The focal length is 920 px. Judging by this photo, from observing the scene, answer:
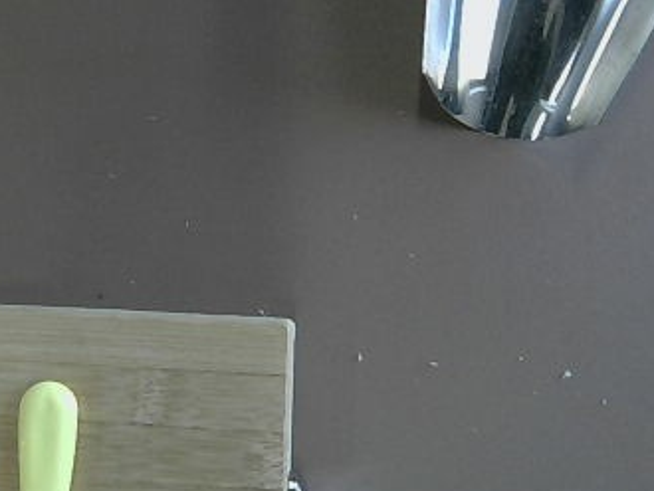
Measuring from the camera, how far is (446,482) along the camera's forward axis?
36.3cm

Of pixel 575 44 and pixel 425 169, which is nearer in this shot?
pixel 575 44

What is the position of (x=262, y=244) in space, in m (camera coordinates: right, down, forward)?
(-0.026, 0.000, 0.364)

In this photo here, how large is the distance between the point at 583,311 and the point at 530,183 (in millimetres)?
54

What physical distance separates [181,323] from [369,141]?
0.102 metres

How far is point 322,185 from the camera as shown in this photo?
0.362 meters

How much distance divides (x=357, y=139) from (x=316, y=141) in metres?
0.016

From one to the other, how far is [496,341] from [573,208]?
60 mm

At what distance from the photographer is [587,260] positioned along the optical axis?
1.170ft

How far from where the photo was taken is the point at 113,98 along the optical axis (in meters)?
0.366

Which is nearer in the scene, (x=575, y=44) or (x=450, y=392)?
(x=575, y=44)

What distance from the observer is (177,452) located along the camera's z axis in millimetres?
353

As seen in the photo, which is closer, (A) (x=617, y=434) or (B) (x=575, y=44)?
(B) (x=575, y=44)

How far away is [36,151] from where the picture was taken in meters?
0.368

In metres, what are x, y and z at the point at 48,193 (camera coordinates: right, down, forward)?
(-0.112, -0.021, 0.369)

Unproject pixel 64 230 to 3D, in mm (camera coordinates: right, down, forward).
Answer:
(-106, -6, 369)

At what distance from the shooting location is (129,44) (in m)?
0.365

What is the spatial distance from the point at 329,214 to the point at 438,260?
4.6cm

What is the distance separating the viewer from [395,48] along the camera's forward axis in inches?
14.11

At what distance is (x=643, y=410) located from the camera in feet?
1.173

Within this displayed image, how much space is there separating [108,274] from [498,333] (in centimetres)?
15.7
